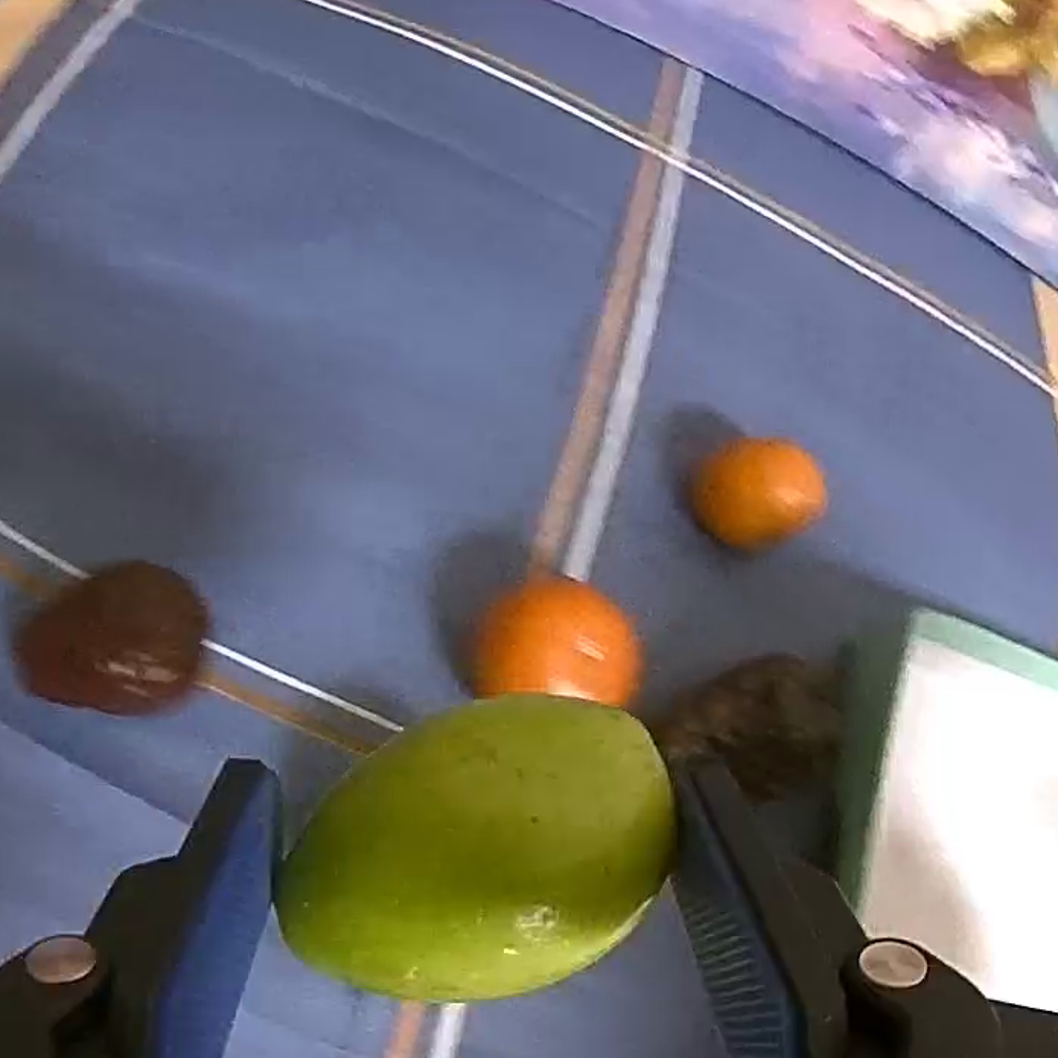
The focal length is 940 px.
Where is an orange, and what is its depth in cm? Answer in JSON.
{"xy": [554, 634], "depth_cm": 20.6}
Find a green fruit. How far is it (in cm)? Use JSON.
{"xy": [487, 854], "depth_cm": 9.5}
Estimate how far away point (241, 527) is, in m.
0.221
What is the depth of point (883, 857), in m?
0.238
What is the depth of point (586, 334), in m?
0.271
